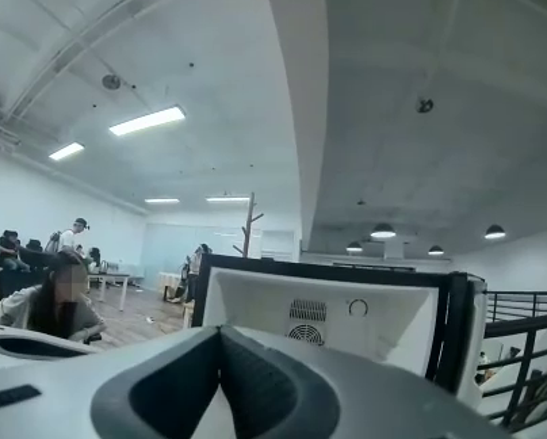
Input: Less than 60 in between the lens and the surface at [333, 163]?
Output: no
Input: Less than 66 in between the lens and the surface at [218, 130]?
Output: no
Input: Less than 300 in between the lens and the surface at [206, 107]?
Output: yes
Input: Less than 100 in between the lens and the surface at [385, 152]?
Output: no
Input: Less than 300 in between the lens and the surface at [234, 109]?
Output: yes
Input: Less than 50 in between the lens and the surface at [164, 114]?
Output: no
